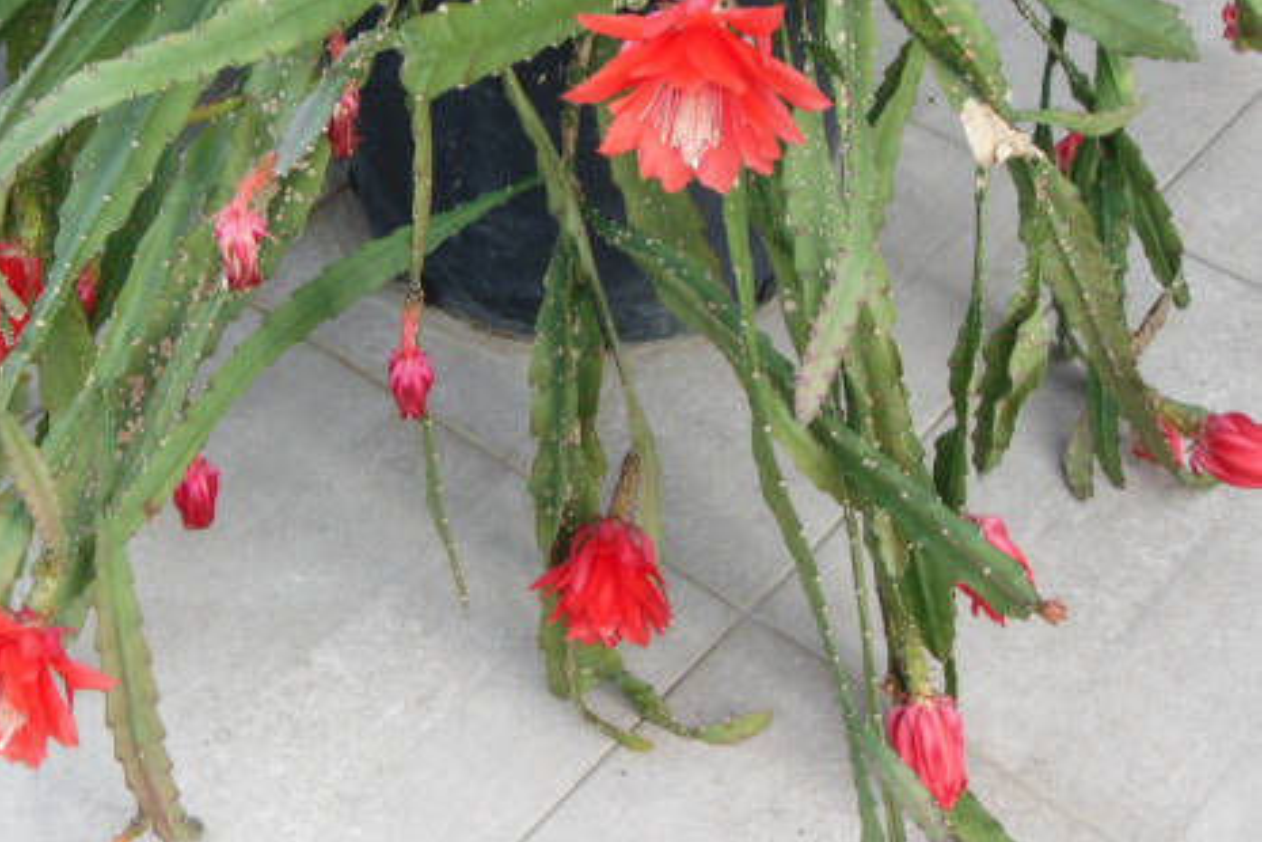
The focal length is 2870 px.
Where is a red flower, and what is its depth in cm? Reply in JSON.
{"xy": [698, 90], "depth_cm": 150.3}
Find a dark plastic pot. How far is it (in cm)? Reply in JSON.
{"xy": [519, 224], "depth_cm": 211.2}
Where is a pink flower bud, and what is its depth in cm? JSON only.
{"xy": [242, 229], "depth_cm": 158.4}
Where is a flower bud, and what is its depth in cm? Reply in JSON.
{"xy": [932, 745], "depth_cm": 174.1}
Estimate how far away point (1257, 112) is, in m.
2.382
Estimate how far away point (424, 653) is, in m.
1.979
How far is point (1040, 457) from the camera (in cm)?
209.2
